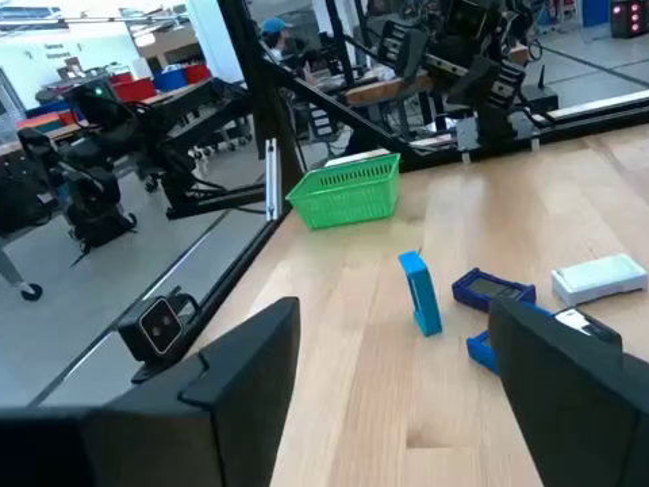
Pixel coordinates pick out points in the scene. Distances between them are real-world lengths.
As the crow flies, the spot at pixel (319, 336) to the spot at pixel (580, 112) is 59 centimeters.
The spot at pixel (348, 351) and the spot at pixel (440, 249) sit about 17 centimeters from each other.
Relative to the camera, the spot at pixel (245, 202) sits at a depth of 86 centimeters.
The spot at pixel (646, 213) is at a depth of 41 centimeters.
The z-distance from the camera to the spot at pixel (587, 415) is 7 centimeters.
The image puts the spot at pixel (580, 112) at a depth of 68 centimeters.
